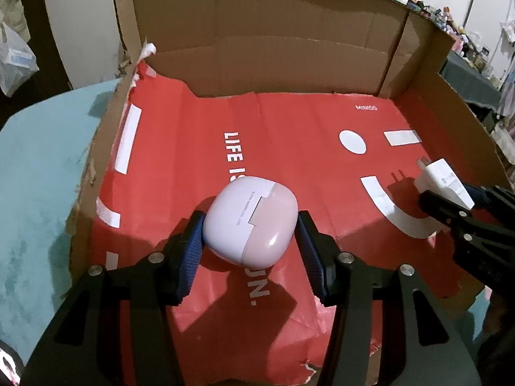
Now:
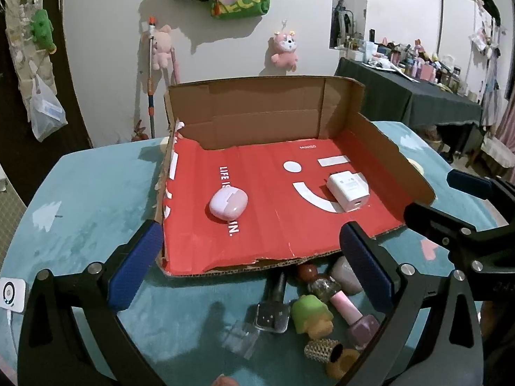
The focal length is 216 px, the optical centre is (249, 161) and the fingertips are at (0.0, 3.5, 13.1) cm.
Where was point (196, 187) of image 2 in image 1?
[178, 181]
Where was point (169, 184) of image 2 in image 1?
[115, 187]
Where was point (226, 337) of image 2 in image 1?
out of view
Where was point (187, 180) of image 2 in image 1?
[160, 167]
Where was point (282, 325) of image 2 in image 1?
out of view
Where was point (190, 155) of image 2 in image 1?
[170, 108]
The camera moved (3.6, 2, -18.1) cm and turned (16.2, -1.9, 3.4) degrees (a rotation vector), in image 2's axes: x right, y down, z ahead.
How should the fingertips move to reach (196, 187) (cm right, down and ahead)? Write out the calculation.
Same point in image 1: (178, 181)
Lens distortion: small
Corrected for the turn = (178, 181) rotated by (-16.2, 1.9, -3.4) degrees = (184, 250)
Shift in y = 250 - 187 = 63 px
Pixels from centre = 250 - 161 = 89 px
Depth = (focal length × move down - pixels from centre × move ahead) / shift = (216 × 2 - 89 × (-18.1)) / 63 = (432 - (-1610.9)) / 63 = 2042.9 / 63 = 32.4 cm
Right of the camera ≈ -8.3 cm
Down from the camera ≈ 4.1 cm
Offset = (right, down, depth) - fingertips = (-8.3, 4.1, 32.4) - (0.0, 3.5, 13.1) = (-8.3, 0.6, 19.3) cm
Between the fingers? no
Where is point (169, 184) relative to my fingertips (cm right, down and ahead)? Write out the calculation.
Same point in image 1: (115, 187)
Lens distortion: large, but it has little effect on this depth
Corrected for the turn = (115, 187) rotated by (-16.2, 1.9, -3.4) degrees = (118, 260)
Shift in y = 260 - 184 = 76 px
Pixels from centre = 260 - 161 = 99 px
Depth = (focal length × move down - pixels from centre × move ahead) / shift = (216 × 2 - 99 × (-18.1)) / 76 = (432 - (-1791.9)) / 76 = 2223.9 / 76 = 29.3 cm
Right of the camera ≈ -11.5 cm
Down from the camera ≈ 3.4 cm
Offset = (right, down, depth) - fingertips = (-11.5, 3.4, 29.3) - (0.0, 3.5, 13.1) = (-11.5, -0.1, 16.2) cm
Between the fingers? no
